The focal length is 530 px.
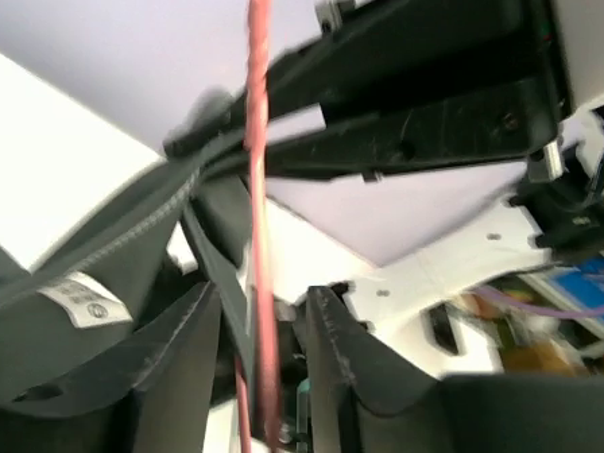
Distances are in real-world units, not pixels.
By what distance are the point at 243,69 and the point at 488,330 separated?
70.8 centimetres

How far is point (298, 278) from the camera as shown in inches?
30.01

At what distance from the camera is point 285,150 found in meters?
0.18

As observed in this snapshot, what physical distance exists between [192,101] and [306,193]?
0.23 m

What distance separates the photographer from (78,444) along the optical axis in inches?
1.87

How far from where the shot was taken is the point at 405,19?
0.16 m

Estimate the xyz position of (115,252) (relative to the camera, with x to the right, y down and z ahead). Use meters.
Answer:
(-0.064, 0.009, 0.177)

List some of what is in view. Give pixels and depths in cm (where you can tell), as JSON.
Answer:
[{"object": "white neck label", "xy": [86, 299], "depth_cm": 18.1}, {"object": "wire", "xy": [262, 107]}]

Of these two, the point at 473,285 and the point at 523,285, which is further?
the point at 523,285

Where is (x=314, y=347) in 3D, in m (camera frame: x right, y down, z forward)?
(0.002, 0.022, 0.096)

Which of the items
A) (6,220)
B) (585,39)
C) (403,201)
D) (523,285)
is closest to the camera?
(585,39)

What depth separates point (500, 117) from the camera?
0.16 metres

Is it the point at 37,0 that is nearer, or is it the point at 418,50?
the point at 418,50

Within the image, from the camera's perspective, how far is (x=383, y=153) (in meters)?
0.18

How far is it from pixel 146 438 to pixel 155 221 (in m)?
0.12

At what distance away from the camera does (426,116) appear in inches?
6.71

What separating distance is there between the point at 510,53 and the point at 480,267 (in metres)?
0.37

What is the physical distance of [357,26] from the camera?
0.566ft
